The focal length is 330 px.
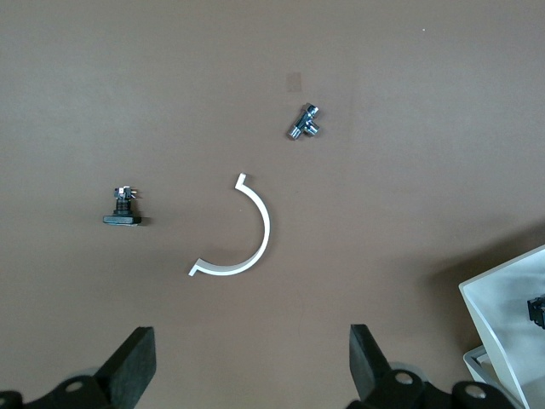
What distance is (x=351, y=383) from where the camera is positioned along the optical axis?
609 mm

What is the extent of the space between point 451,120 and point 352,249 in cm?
26.5

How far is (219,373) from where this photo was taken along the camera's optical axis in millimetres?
612

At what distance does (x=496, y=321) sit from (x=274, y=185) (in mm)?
444

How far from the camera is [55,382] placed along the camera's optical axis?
0.621 meters

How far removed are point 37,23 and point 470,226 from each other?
30.66 inches

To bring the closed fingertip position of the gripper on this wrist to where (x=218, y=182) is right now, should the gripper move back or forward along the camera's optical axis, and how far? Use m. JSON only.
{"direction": "forward", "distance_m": 0.390}

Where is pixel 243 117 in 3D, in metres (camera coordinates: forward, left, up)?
(0.536, 0.052, 0.148)

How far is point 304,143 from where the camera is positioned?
54.1cm

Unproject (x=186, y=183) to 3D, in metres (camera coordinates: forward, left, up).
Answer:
(0.556, 0.150, 0.041)

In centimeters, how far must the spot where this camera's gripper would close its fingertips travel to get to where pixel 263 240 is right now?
39.3

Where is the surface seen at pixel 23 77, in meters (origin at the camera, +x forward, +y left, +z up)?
(0.532, 0.409, 0.212)

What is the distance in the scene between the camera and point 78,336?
60.5 centimetres

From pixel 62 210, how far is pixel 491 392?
0.641 meters

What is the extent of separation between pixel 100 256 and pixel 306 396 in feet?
1.492

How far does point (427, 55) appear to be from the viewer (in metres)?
0.515

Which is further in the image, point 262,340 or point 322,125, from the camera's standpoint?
point 262,340

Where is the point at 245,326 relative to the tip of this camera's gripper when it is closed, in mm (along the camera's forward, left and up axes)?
(431, 43, -152)

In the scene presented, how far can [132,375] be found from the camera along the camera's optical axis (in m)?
0.127

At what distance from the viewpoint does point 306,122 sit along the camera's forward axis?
52.1cm

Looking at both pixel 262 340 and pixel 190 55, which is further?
pixel 262 340

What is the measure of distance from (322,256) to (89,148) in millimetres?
433

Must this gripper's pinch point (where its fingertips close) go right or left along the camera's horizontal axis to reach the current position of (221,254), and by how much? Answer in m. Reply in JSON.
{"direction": "left", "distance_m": 0.082}

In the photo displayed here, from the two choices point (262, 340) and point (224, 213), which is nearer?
point (224, 213)

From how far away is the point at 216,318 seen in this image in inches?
23.37
